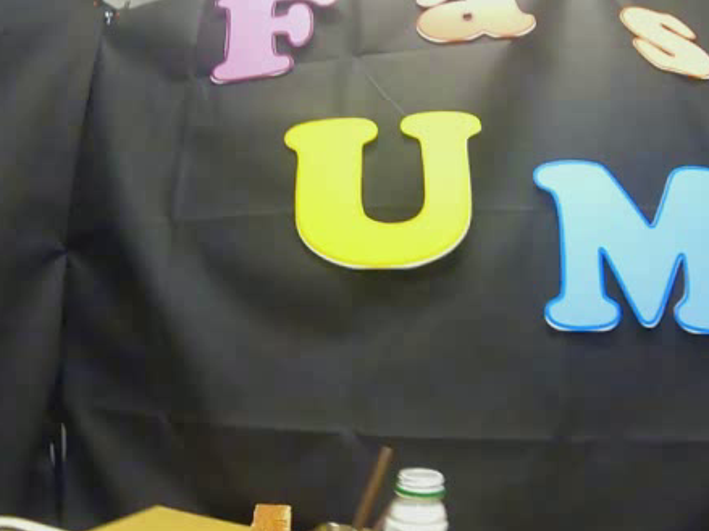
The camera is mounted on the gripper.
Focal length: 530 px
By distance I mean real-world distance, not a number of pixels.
(1) Please give distance of the spot at (97, 44) from the spot at (620, 170).
Solution: 118.2cm.
(2) In terms of distance from the camera, does the spot at (136, 447) exceed the spot at (501, 441)?
Solution: Yes.
(3) distance from camera to the spot at (328, 18)?
Solution: 100.6cm.
(4) Need depth of the spot at (288, 367) from the camera.
Solution: 80.4cm.
(5) Looking at this photo, what's the depth of the spot at (620, 170)?
Solution: 75.8cm.
(6) Which is the more faraway one, the spot at (97, 44) or the spot at (178, 449)?
Solution: The spot at (97, 44).
